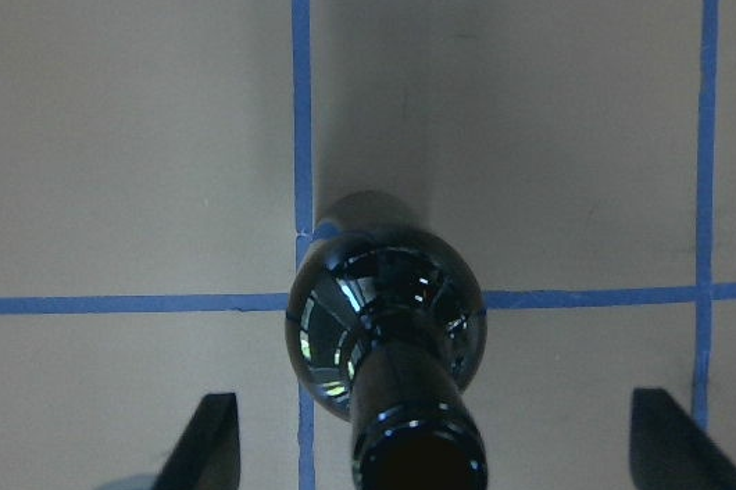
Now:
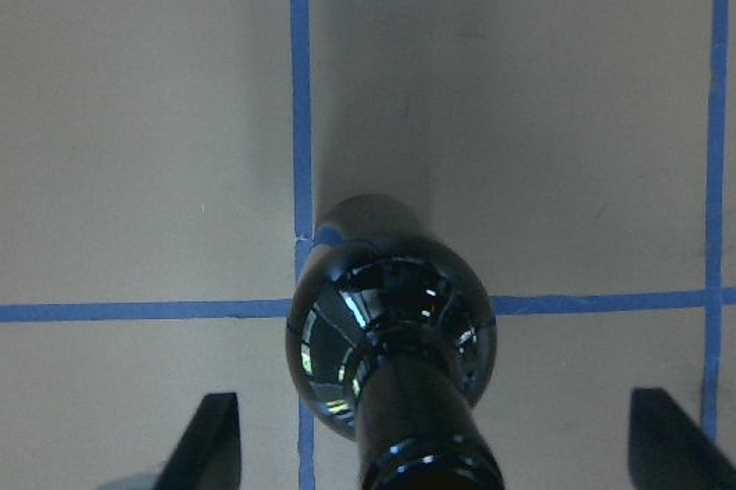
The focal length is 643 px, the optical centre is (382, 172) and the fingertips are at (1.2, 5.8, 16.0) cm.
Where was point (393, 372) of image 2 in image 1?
[385, 351]
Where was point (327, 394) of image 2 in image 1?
[324, 378]
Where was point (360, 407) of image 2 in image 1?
[354, 387]
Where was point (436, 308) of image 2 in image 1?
[428, 295]
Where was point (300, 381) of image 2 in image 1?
[299, 365]
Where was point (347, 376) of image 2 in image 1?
[343, 359]
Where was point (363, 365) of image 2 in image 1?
[357, 348]
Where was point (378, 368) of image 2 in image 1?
[372, 351]
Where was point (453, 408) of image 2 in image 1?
[440, 382]
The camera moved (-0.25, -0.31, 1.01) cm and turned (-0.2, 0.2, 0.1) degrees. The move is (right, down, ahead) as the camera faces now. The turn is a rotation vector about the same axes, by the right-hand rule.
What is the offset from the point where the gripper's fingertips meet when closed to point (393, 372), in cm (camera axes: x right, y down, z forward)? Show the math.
Match in image 1: (385, 351)
Lens distortion: small
With the camera's turn undone = (385, 351) rotated by (0.2, -0.2, -0.1) degrees = (383, 349)
Disparity in y = 349 - 372 = -23 px
Pixels from centre = 349 - 172 = 177 px
Depth = (focal length * move down - pixels from centre * move ahead) / disparity = (643 * (-0.31) - 177 * 1.01) / (-23) = (-199.33 - 178.77) / (-23) = -378.1 / (-23) = 16.4 cm
Right of the camera = (x - centre x) * depth / focal length = (393 - 382) * 16.4 / 643 = 0.3 cm
Down from the camera = (y - centre y) * depth / focal length = (372 - 172) * 16.4 / 643 = 5.1 cm
From the fingertips = (right, down, depth) - fingertips = (0.3, 5.1, 16.4) - (1.2, 5.8, 16.0) = (-0.9, -0.7, 0.4) cm
Between the fingers? yes
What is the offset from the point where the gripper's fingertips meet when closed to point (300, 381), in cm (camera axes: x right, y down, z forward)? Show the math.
Match in image 1: (299, 365)
Lens distortion: small
With the camera's turn undone = (299, 365) rotated by (0.2, -0.2, -0.1) degrees = (297, 363)
Disparity in y = 363 - 381 = -18 px
Pixels from centre = 363 - 172 = 191 px
Depth = (focal length * move down - pixels from centre * move ahead) / disparity = (643 * (-0.31) - 191 * 1.01) / (-18) = (-199.33 - 192.91) / (-18) = -392.24 / (-18) = 21.8 cm
Right of the camera = (x - centre x) * depth / focal length = (300 - 382) * 21.8 / 643 = -2.8 cm
Down from the camera = (y - centre y) * depth / focal length = (381 - 172) * 21.8 / 643 = 7.1 cm
From the fingertips = (right, down, depth) - fingertips = (-2.8, 7.1, 21.8) - (1.2, 5.8, 16.0) = (-4.0, 1.3, 5.8) cm
Between the fingers? no
